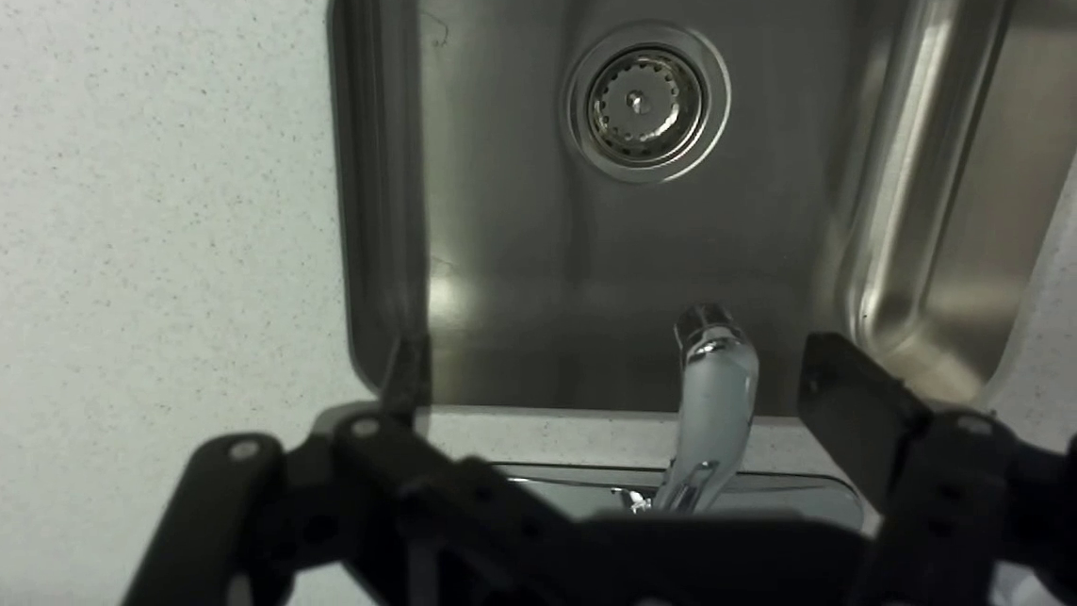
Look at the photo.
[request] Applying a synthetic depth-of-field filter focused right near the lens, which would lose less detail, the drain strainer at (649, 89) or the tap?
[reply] the tap
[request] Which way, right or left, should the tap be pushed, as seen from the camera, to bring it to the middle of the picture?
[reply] left
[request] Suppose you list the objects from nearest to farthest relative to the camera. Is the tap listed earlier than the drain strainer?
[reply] yes
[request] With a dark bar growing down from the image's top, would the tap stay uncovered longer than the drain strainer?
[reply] yes
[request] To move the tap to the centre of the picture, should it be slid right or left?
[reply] left
